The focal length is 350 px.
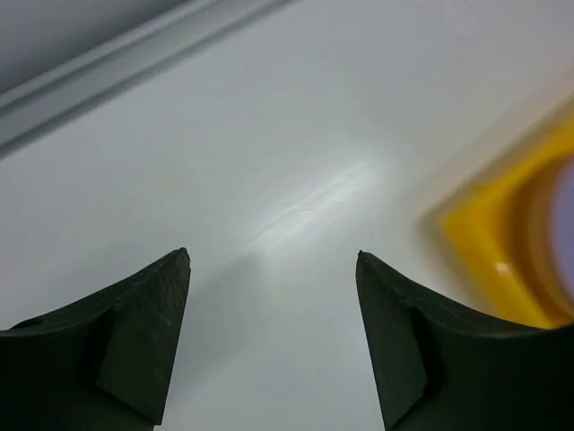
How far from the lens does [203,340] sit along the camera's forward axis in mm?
308

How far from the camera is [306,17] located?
1.184ft

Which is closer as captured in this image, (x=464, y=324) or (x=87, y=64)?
(x=464, y=324)

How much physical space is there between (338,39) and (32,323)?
37.3 cm

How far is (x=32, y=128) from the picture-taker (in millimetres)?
297

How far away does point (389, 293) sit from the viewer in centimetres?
10.0

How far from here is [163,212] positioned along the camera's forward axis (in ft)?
1.024

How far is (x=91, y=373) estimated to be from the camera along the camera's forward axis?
7.2 cm

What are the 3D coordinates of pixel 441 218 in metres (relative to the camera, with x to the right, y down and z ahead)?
(0.154, 0.003, 0.356)

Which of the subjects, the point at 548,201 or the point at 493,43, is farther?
the point at 493,43

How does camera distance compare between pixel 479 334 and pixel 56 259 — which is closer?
pixel 479 334

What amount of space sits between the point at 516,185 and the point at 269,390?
0.302m

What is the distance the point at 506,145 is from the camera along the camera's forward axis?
39.8cm

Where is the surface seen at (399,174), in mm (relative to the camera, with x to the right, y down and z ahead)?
(114, -43, 366)

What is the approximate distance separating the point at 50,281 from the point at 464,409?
1.053 feet

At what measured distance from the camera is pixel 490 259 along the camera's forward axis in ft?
1.008

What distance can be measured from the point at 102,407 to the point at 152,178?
0.857ft

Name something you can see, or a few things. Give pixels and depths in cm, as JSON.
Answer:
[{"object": "metal strip", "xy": [108, 73], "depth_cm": 31.7}]
